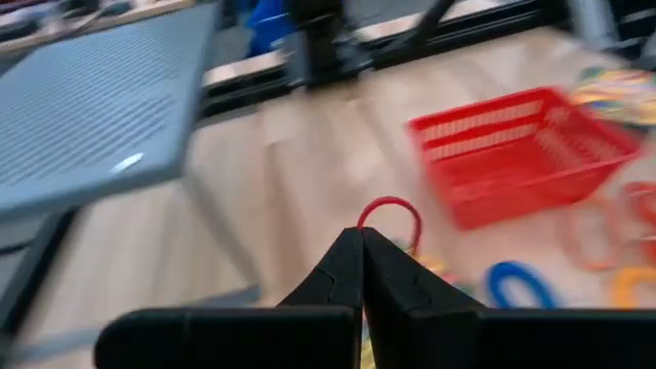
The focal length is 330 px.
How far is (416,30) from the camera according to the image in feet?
1.65

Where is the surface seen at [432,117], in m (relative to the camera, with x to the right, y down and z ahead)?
(0.099, -0.069, 0.325)

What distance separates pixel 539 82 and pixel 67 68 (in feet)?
1.79

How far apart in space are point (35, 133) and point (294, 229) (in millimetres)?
216

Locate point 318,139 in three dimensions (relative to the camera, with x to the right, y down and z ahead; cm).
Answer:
(-1.6, -6.2, 42.8)

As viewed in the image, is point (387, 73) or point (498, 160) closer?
point (498, 160)

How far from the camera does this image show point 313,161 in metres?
0.40

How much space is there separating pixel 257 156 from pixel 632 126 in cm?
40.1

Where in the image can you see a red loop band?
(390, 211)

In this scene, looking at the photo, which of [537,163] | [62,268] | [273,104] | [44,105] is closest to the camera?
[44,105]

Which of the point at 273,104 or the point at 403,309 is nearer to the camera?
the point at 403,309

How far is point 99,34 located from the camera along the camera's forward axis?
0.40 meters

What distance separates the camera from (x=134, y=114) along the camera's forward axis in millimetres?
230

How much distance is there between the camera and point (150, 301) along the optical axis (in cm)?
30.3

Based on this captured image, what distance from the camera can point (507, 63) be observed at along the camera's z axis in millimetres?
474

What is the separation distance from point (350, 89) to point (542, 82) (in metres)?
0.26

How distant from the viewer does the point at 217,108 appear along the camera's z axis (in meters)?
0.52

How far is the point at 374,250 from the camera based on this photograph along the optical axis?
8.6cm
